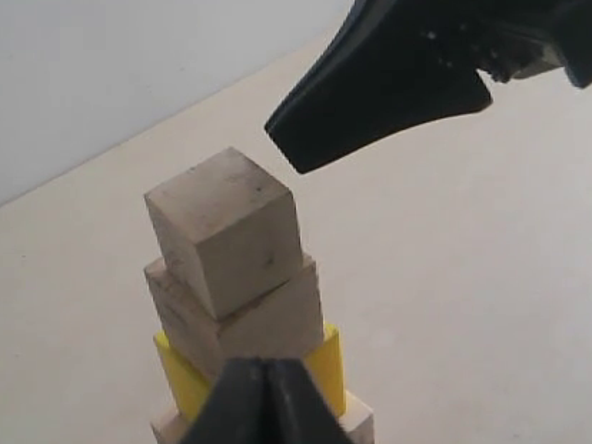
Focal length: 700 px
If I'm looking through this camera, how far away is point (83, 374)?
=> The depth is 490 millimeters.
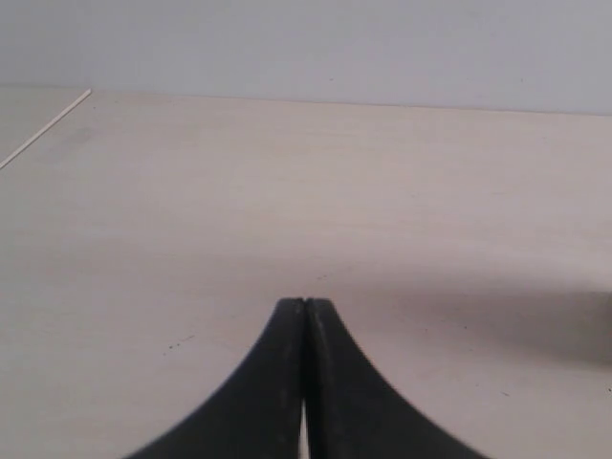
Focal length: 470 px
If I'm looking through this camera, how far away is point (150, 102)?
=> The depth is 678 millimeters.
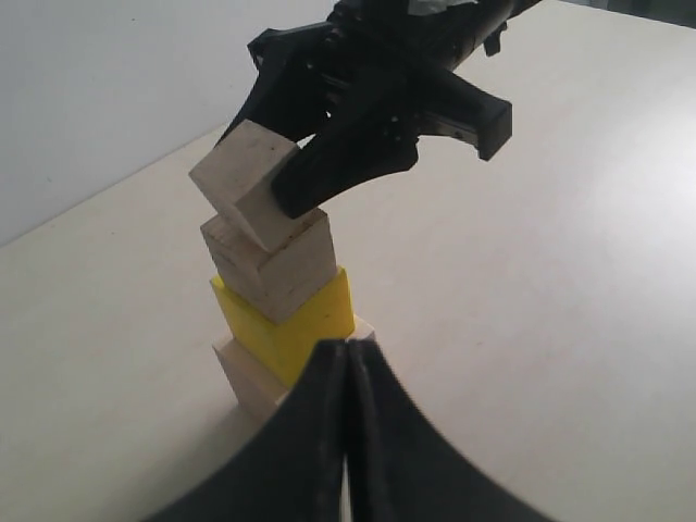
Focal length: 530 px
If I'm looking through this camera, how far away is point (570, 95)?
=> The depth is 697 millimeters.
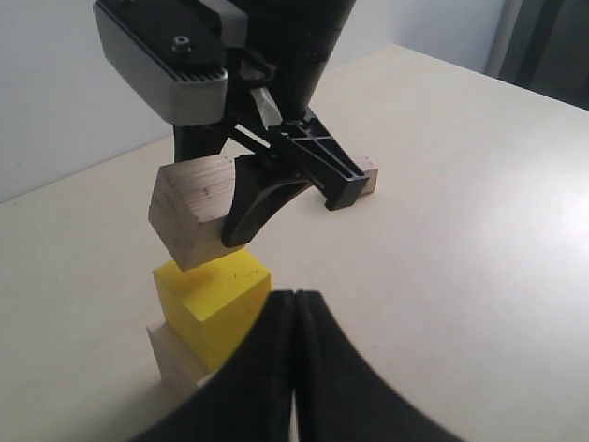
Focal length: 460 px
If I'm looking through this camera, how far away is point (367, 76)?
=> The depth is 905 millimeters.
